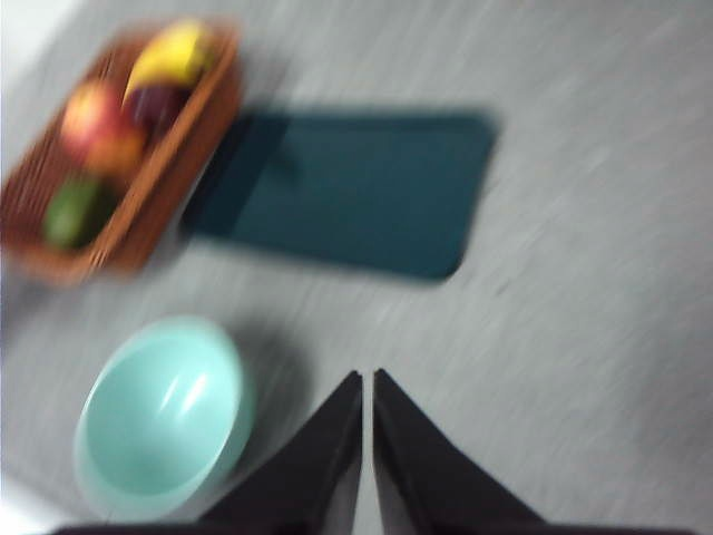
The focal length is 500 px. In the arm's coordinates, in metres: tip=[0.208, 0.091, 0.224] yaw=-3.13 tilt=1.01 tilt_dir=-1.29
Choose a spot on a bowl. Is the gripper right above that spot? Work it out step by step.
Bowl: pixel (163, 415)
Going straight down, the gripper lands at: (503, 509)
Offset right in the picture: about -0.235 m
Offset up in the picture: about 0.070 m
Picture right, in the arm's axes = (cos(yaw), sin(yaw)) = (cos(-3.13), sin(-3.13)) = (-1.000, -0.012)
Picture up, in the arm's axes = (-sin(yaw), cos(yaw)) = (0.012, -1.000)
Move = offset right * picture right + offset up * picture up = -0.235 * (-1.000, -0.012) + 0.070 * (0.012, -1.000) = (0.236, -0.067) m
Target = tip + move = (0.208, 0.091) + (0.236, -0.067) = (0.444, 0.024) m
Distance to move = sqrt(0.236^2 + (-0.067)^2) = 0.245 m
Lined up (within 0.02 m)? 0.245 >= 0.02, so no
